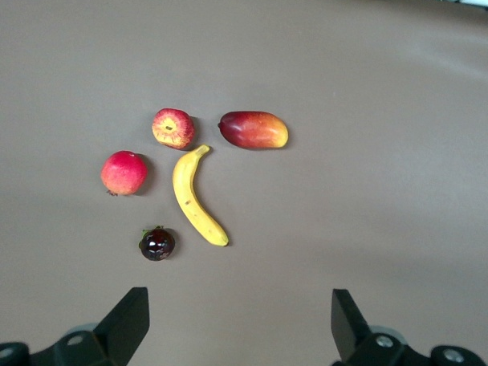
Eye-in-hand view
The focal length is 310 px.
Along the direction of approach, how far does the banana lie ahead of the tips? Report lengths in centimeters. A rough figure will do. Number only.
40
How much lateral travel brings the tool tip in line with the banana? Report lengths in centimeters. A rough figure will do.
13 to the left
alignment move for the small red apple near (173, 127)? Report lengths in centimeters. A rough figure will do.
14 to the left; 13 up
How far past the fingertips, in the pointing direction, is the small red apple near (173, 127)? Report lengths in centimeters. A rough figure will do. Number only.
38
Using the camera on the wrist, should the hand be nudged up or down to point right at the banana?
up
